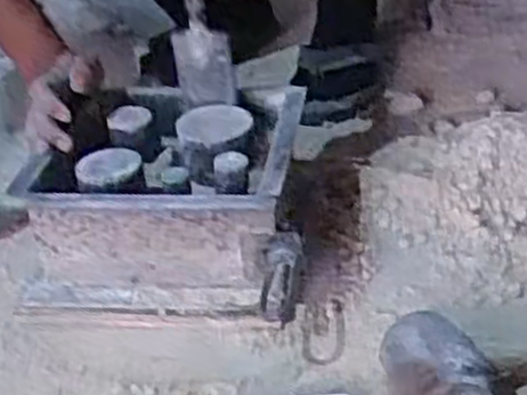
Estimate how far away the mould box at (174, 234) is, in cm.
87.0
